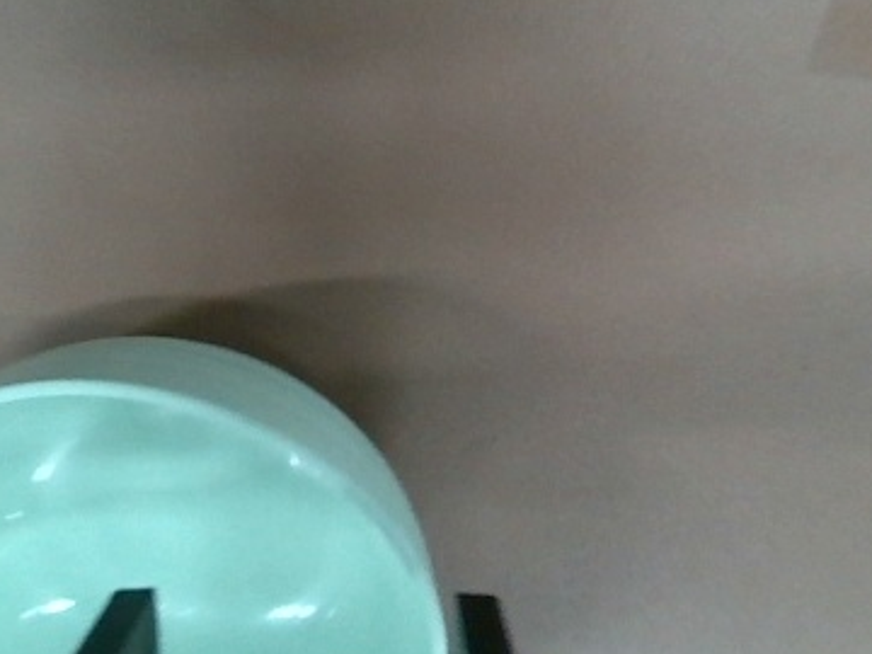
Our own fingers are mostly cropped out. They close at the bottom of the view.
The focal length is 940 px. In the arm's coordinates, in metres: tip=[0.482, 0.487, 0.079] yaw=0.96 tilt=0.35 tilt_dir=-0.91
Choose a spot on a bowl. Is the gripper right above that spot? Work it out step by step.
Bowl: pixel (175, 466)
Going straight down, the gripper lands at: (357, 407)
Gap right in the image: about -0.046 m
Gap up in the image: about -0.015 m
Image right, in the arm's axes = (cos(yaw), sin(yaw)) = (cos(0.96), sin(0.96)) = (0.574, 0.819)
Image up, in the arm's axes = (-sin(yaw), cos(yaw)) = (-0.819, 0.574)
Move = gap right * image right + gap up * image up = -0.046 * (0.574, 0.819) + (-0.015) * (-0.819, 0.574) = (-0.014, -0.046) m
Target = tip + move = (0.482, 0.487) + (-0.014, -0.046) = (0.468, 0.441) m
Distance to move = sqrt((-0.014)^2 + (-0.046)^2) = 0.048 m
Lined up (within 0.02 m)? 0.048 >= 0.02, so no
